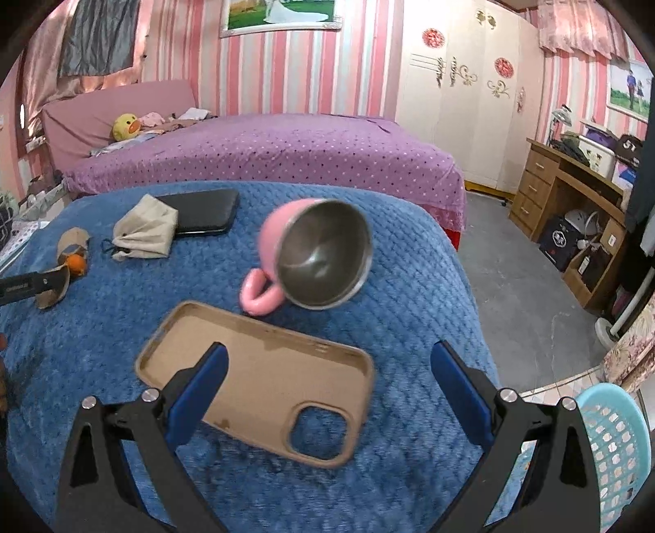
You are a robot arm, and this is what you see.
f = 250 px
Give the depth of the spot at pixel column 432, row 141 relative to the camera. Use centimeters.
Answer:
It's about 194.3 centimeters away.
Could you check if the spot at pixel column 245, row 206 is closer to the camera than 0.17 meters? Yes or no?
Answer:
No
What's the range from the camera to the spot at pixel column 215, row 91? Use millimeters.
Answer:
About 2172 millimeters from the camera.
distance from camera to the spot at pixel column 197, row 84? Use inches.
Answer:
About 82.2 inches.
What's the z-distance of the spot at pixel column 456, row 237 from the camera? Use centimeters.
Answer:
91.9 centimeters or so.
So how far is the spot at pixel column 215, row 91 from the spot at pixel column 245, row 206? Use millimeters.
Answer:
It's about 2979 millimeters.
